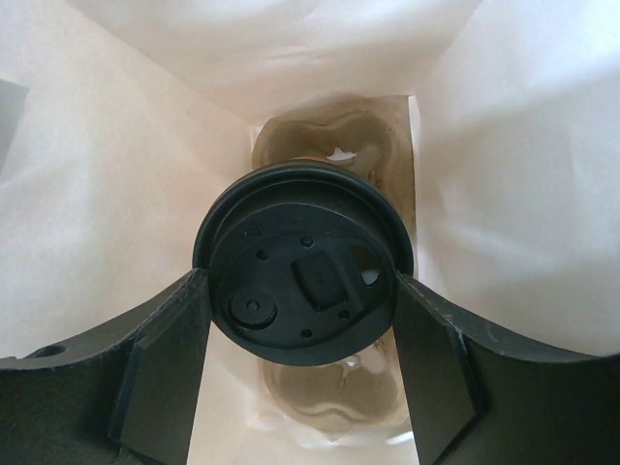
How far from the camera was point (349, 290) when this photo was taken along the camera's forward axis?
0.140 metres

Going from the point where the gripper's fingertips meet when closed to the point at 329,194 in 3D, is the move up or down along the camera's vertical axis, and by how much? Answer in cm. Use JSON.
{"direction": "up", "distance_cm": 3.3}

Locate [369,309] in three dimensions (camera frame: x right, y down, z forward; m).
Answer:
(0.022, 0.028, 0.142)

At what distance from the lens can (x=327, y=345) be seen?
0.147m

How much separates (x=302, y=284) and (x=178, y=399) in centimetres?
5.6

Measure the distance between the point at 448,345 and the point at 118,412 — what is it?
7.3 centimetres

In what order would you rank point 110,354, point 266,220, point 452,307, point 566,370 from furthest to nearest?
1. point 266,220
2. point 452,307
3. point 110,354
4. point 566,370

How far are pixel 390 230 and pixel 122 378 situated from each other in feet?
0.327

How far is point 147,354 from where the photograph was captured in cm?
8.6

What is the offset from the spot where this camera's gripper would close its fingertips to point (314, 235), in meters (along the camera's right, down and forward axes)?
(0.005, -0.018, -0.016)

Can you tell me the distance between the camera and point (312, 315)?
0.472 feet

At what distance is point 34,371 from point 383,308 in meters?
0.112

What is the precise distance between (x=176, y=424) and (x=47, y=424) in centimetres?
5.6

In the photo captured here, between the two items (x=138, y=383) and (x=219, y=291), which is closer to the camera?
(x=138, y=383)

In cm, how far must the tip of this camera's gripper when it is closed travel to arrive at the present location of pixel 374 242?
3.4

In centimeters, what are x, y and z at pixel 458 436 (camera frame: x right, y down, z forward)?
(3.3, 4.5, 8.5)

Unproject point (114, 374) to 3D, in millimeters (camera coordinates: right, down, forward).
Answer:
(-37, 27, 71)

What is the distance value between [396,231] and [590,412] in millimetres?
95

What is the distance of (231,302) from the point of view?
0.141m

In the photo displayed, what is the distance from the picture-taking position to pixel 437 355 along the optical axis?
3.83 inches

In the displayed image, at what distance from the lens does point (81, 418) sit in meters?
0.061

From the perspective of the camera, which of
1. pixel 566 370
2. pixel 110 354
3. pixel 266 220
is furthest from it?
pixel 266 220

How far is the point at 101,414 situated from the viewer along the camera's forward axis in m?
0.067

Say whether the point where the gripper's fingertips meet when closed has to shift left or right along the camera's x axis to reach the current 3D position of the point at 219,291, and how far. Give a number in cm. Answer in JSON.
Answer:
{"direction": "left", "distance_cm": 3.0}

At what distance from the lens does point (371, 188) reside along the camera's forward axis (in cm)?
13.9

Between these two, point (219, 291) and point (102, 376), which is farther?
point (219, 291)

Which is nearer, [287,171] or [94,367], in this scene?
[94,367]
